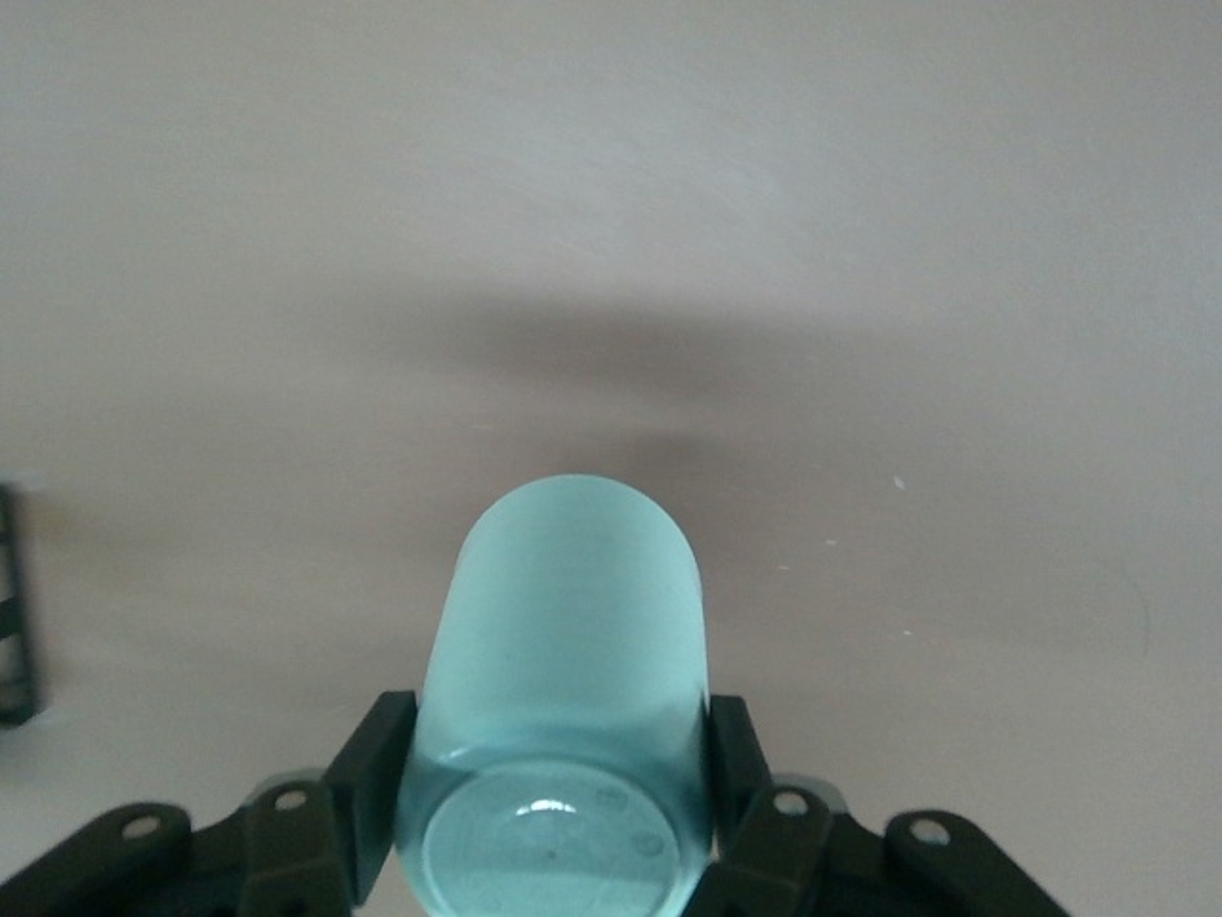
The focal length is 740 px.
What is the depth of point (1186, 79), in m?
0.297
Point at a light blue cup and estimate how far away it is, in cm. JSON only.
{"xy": [554, 797], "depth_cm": 11.8}
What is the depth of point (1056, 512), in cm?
35.0
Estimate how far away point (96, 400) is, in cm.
34.6
